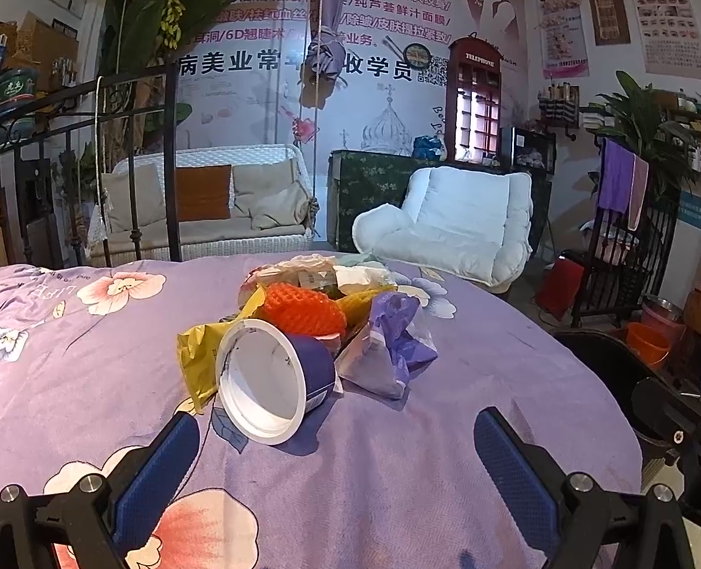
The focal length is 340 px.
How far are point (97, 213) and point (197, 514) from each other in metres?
1.747

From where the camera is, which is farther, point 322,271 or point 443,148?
point 443,148

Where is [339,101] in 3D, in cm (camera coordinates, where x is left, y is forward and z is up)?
(7.5, 240.2, 144.9)

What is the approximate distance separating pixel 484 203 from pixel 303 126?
1.463 meters

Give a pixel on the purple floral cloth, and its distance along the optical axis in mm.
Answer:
[361,495], 181 mm

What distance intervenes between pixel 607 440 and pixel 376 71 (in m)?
2.847

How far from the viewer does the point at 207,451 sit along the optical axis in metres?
0.204

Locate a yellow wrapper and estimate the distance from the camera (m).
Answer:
(198,355), 0.254 m

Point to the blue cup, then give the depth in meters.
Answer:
(277,376), 0.249 meters

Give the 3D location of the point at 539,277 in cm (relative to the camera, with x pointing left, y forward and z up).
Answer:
(-139.3, 224.3, 8.1)

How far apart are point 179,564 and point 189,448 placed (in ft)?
0.362

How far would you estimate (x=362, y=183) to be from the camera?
7.448ft

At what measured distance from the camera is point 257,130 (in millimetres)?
2344

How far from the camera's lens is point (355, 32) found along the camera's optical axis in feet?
7.225

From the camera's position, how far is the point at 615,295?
1.562 meters

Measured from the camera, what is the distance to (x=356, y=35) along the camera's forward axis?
220.9 cm

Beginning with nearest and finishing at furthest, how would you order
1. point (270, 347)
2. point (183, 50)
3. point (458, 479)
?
point (458, 479)
point (270, 347)
point (183, 50)

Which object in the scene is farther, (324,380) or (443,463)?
(324,380)

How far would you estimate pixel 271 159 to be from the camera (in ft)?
5.877

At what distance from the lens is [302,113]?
2.373 m

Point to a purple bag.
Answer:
(389, 346)

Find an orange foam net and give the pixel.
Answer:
(304, 308)
